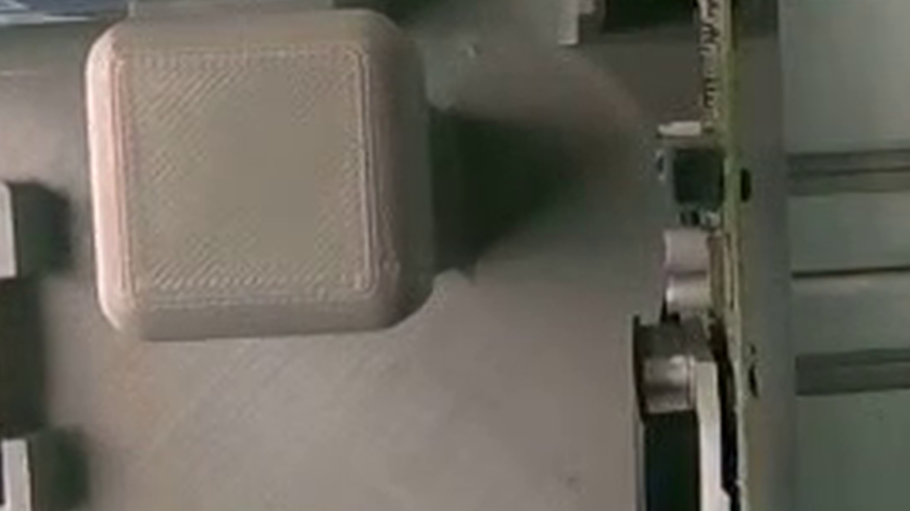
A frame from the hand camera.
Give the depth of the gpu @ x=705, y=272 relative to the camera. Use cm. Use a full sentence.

The depth of the gpu @ x=705, y=272 is 18.7 centimeters.

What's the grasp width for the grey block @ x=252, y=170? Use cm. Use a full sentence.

A grasp on the grey block @ x=252, y=170 requires a jaw opening of about 3.0 centimeters.

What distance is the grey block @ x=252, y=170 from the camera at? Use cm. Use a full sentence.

The z-distance from the camera to the grey block @ x=252, y=170 is 11.8 centimeters.

